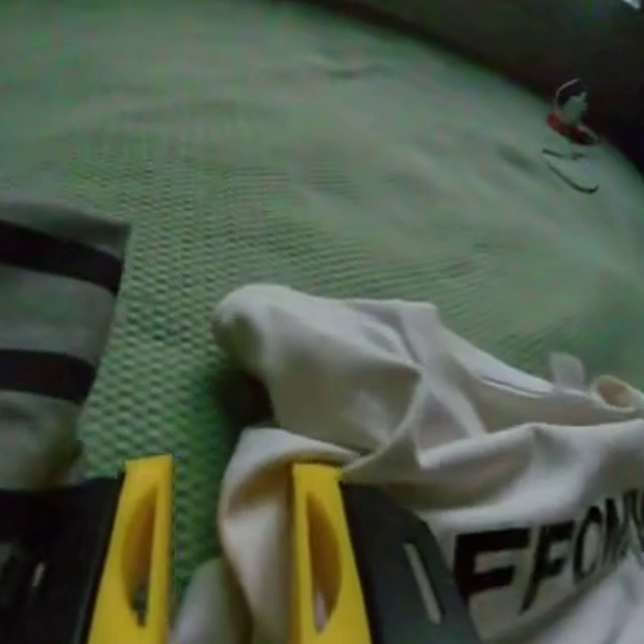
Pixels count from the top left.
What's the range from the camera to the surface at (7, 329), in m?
0.104
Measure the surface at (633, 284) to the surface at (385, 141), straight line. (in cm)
36.1
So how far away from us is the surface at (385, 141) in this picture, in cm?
51.0
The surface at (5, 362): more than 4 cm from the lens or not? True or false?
True.
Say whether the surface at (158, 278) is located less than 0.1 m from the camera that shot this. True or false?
False.
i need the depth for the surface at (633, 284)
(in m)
0.572
